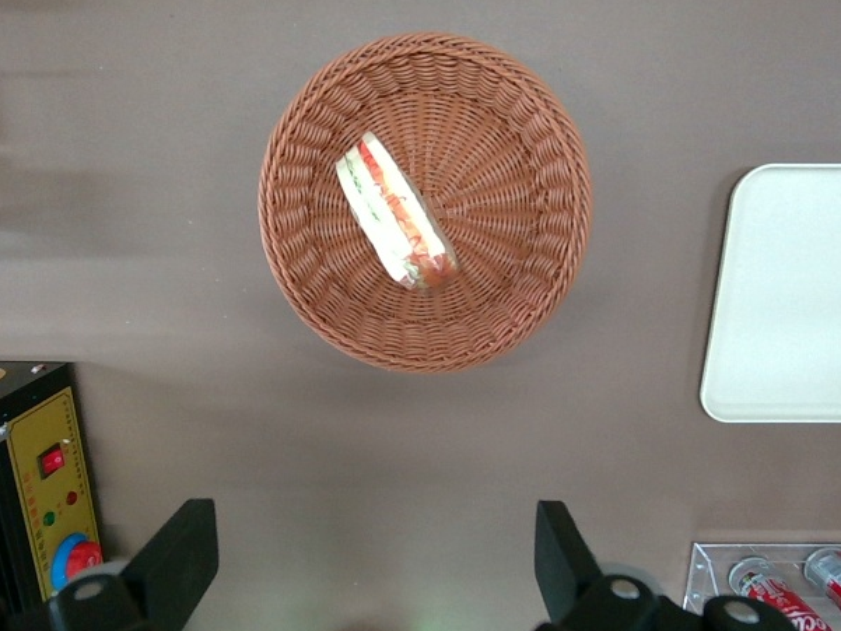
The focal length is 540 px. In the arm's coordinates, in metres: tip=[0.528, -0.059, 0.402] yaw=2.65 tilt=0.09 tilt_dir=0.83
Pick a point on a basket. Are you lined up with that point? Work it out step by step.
Basket: pixel (490, 149)
Spot straight below the gripper: (415, 288)
Offset right in the picture ≈ 0.071 m
Offset up in the picture ≈ 0.131 m
Picture right, in the arm's axes = (cos(yaw), sin(yaw)) = (cos(2.65), sin(2.65)) = (-0.882, 0.472)
Picture up, in the arm's axes = (-sin(yaw), cos(yaw)) = (-0.472, -0.882)
Move = offset right × picture right + offset up × picture up = 0.071 × (-0.882, 0.472) + 0.131 × (-0.472, -0.882) = (-0.124, -0.082) m
Goal = tip + move = (0.528, -0.059) + (-0.124, -0.082) = (0.404, -0.141) m
Length of the move = √((-0.124)² + (-0.082)²) = 0.149 m
Lined up (within 0.02 m)? 0.149 ≥ 0.02, so no
